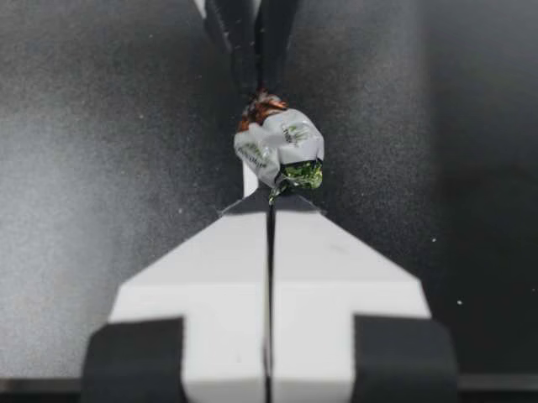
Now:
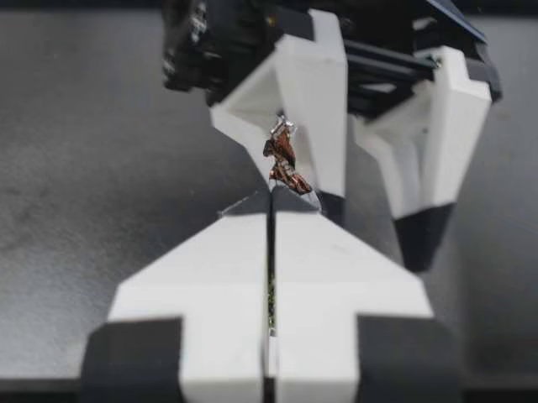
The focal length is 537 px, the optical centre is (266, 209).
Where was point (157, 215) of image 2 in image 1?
[118, 65]
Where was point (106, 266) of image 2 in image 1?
[73, 125]
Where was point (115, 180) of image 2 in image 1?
[68, 28]
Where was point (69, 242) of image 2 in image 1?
[31, 102]
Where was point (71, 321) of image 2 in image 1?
[48, 183]
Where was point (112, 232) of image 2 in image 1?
[73, 88]
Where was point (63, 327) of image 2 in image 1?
[41, 189]
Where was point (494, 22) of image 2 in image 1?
out of view
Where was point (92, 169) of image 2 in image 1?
[41, 17]
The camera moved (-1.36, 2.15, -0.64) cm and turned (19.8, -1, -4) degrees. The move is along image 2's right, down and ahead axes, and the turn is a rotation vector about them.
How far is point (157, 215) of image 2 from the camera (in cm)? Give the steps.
Match in image 1: (118, 65)
Lens distortion: small
With the camera's turn undone = (118, 65) rotated by (-19.8, 1, 4) degrees = (137, 245)
Disparity in y = 245 - 215 = 30 px
Pixels from centre = 245 - 209 = 36 px
Depth = (focal length × move down - pixels from centre × move ahead) / disparity = (537 × 2.15 - 36 × (-0.64)) / 30 = (1154.55 - (-23.04)) / 30 = 1177.59 / 30 = 39.3 cm
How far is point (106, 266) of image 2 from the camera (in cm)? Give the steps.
Match in image 1: (73, 125)
Lens distortion: small
With the camera's turn undone = (73, 125) rotated by (-19.8, 1, 4) degrees = (83, 299)
Disparity in y = 299 - 266 = 33 px
Pixels from centre = 299 - 209 = 90 px
Depth = (focal length × move down - pixels from centre × move ahead) / disparity = (537 × 2.15 - 90 × (-0.64)) / 33 = (1154.55 - (-57.6)) / 33 = 1212.15 / 33 = 36.7 cm
